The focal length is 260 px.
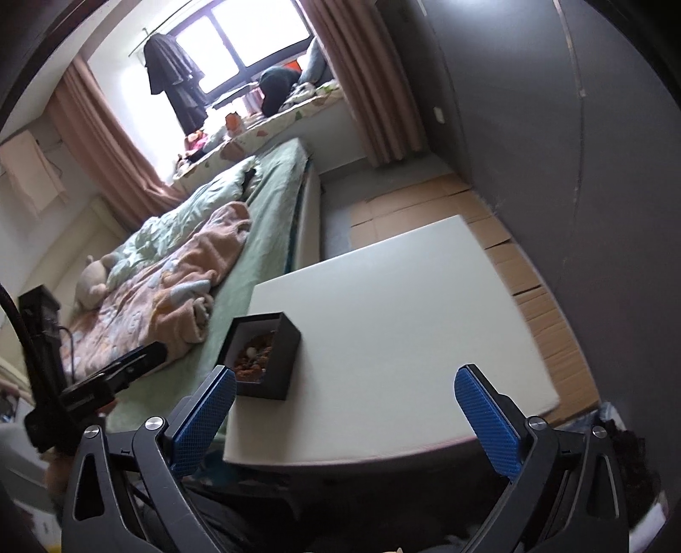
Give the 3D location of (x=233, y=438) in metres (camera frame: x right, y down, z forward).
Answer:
(-0.167, 0.219, 0.325)

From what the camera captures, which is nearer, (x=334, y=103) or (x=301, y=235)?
(x=301, y=235)

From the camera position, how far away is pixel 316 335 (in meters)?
0.401

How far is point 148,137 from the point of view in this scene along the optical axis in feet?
5.043

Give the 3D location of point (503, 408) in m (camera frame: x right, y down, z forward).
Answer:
(0.055, 0.040, 0.072)

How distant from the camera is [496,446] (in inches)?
2.60

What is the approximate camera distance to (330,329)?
398 millimetres

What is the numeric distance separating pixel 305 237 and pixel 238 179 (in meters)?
0.390

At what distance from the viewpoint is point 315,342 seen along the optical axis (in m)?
0.392

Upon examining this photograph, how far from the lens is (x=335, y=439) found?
280 millimetres

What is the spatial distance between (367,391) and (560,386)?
622 mm

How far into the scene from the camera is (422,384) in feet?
0.935

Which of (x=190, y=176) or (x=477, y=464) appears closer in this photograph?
(x=477, y=464)

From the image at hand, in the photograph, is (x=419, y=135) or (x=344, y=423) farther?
(x=419, y=135)

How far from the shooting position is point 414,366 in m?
0.305

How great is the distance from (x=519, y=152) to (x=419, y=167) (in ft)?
3.307

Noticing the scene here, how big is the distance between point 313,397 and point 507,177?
3.102ft
